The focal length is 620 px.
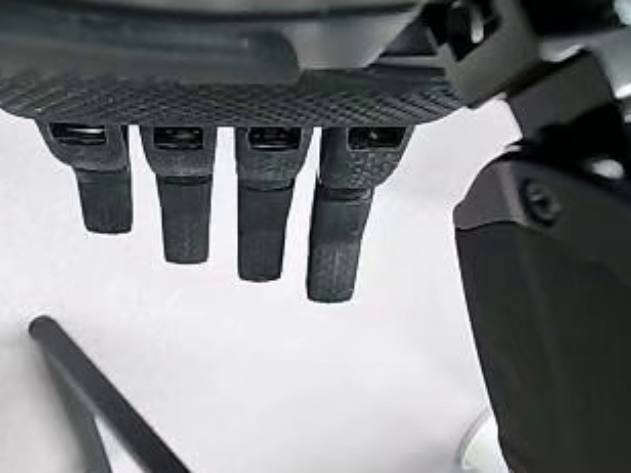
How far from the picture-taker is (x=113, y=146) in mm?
132

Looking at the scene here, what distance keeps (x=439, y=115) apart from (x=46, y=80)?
5.6 centimetres

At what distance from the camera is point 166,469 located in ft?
1.557

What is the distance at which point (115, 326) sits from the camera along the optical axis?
0.695 m

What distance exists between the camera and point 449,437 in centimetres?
167.0

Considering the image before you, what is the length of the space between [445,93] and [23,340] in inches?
24.62

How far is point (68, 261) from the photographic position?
61.5cm

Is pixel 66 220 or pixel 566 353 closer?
pixel 566 353

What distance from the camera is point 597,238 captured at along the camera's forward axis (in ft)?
0.217

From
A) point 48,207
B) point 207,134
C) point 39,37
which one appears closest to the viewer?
point 39,37

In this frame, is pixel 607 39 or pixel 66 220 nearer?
pixel 607 39

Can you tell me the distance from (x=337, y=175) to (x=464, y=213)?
0.061 metres

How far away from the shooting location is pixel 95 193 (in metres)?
0.153

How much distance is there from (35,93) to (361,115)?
47mm

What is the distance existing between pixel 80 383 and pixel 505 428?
532mm

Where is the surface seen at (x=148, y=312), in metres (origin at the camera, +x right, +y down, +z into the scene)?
(-0.197, 0.090, 0.722)

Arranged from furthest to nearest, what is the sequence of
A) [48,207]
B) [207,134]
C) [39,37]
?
[48,207] > [207,134] > [39,37]

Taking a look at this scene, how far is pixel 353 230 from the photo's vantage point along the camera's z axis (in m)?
0.159

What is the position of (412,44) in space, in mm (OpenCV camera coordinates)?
(11, -22, 80)

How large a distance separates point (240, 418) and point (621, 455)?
939 millimetres

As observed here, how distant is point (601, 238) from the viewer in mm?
66

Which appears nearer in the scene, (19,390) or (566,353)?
(566,353)

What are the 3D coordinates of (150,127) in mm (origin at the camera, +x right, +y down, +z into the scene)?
(-26, -17, 99)
